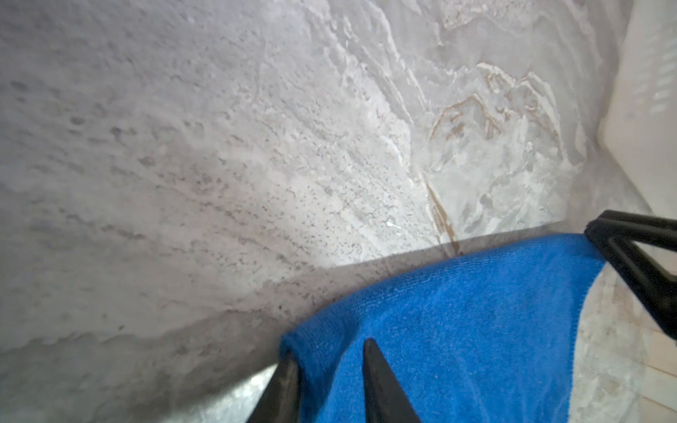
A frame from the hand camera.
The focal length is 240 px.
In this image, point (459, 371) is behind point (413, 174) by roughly 2.6 centimeters.
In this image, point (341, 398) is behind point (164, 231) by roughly 3.0 centimeters.
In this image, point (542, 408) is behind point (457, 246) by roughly 6.7 centimeters.
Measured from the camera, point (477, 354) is 15.8 centimeters away.
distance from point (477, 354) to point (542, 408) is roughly 12.9 centimeters
